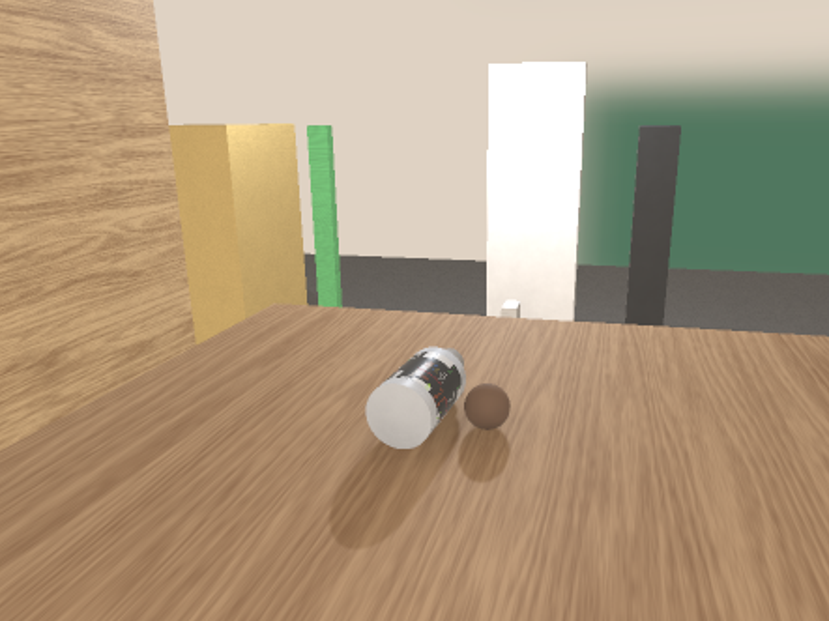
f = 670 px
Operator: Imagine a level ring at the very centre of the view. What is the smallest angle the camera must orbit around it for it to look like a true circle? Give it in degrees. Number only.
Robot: 74
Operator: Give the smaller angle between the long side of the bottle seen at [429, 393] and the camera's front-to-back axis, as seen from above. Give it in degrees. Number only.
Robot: 21
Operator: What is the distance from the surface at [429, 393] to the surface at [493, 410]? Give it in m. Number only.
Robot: 0.063
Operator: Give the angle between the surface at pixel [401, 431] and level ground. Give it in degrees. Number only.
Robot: 90
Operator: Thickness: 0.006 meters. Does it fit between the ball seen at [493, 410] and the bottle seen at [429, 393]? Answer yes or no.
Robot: Yes
